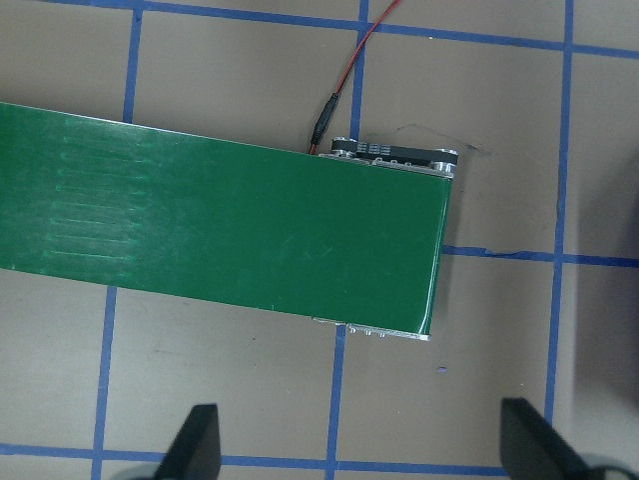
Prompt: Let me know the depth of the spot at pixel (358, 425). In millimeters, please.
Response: 497 mm

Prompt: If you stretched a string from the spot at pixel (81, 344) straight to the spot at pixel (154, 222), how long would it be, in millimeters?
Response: 168 mm

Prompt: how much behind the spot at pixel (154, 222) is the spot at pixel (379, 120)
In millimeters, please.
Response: 82 mm

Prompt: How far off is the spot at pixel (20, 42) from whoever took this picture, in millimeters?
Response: 481 mm

